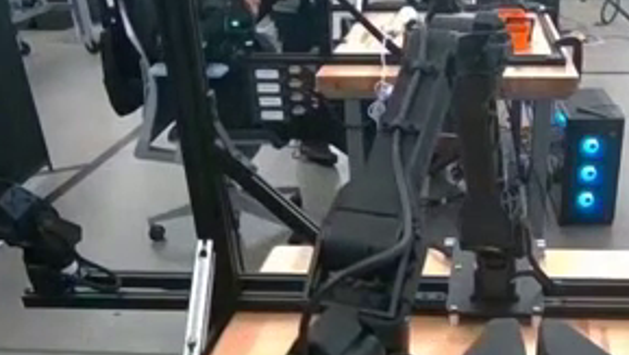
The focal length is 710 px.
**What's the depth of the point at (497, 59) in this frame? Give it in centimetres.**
65.8 cm or so.

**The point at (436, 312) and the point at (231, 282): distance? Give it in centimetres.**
Just about 25.9 cm.

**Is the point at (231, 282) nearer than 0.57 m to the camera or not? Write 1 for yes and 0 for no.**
0

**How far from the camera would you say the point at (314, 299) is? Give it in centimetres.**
Roughly 51.5 cm.

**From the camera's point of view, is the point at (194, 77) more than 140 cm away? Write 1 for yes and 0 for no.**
0

